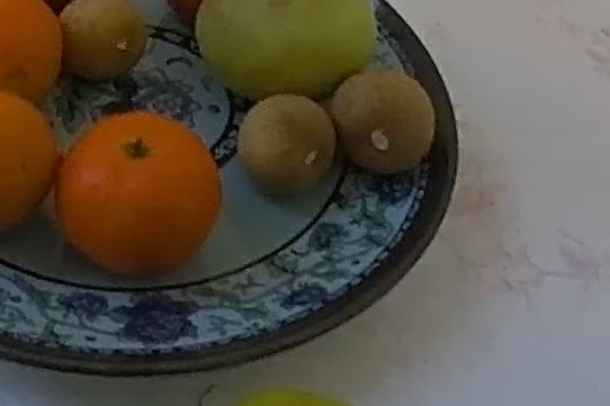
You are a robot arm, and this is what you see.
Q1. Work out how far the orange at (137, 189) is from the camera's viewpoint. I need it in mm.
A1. Close to 132 mm.

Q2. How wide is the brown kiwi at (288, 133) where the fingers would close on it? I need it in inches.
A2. Maybe 0.9 in.

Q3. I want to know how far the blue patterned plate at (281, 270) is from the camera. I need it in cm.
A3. Its depth is about 16.0 cm.

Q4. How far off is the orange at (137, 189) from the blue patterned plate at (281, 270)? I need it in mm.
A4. That's roughly 42 mm.

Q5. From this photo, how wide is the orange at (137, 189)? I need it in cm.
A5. I'd estimate 3.4 cm.

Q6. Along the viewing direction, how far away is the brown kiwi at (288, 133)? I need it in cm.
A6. Its depth is about 16.0 cm.

